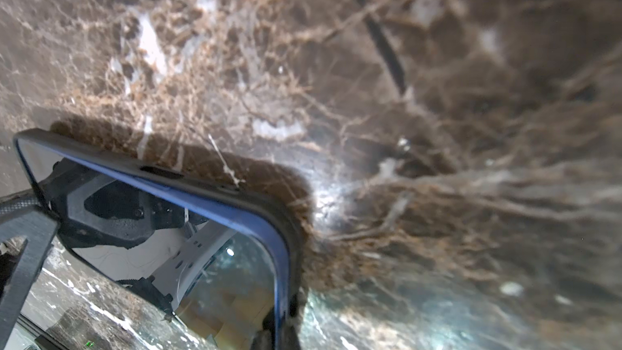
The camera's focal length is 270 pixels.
What lateral and vertical jog brings the TCP onto the line toward the phone?
[a] 29 mm left, 19 mm up
[b] 29 mm right, 19 mm up
[a]
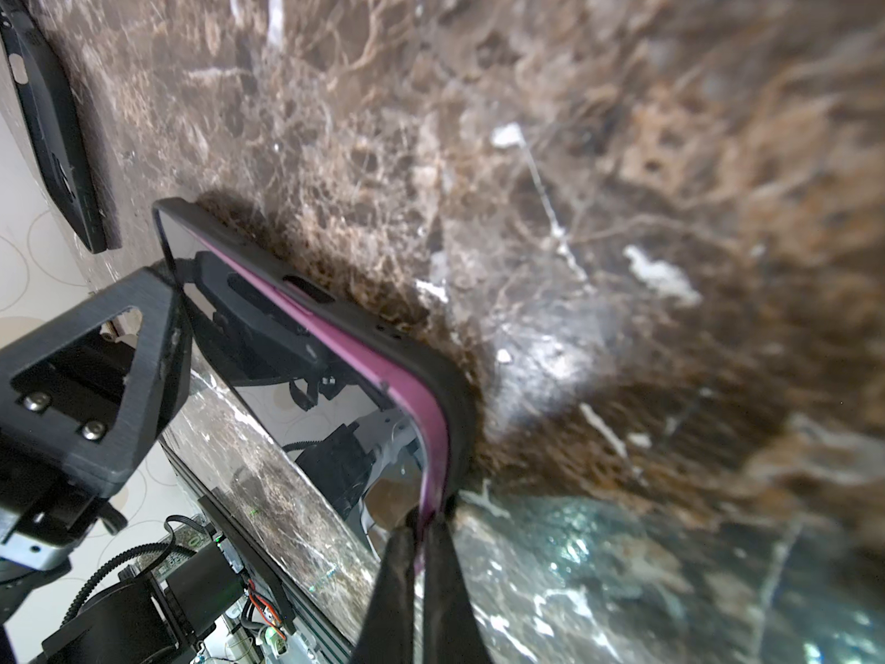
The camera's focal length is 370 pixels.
What lateral and vertical jog brings the TCP onto the line toward the phone at <353, 395>?
[a] 16 mm left, 31 mm down
[b] 16 mm left, 31 mm up
[b]
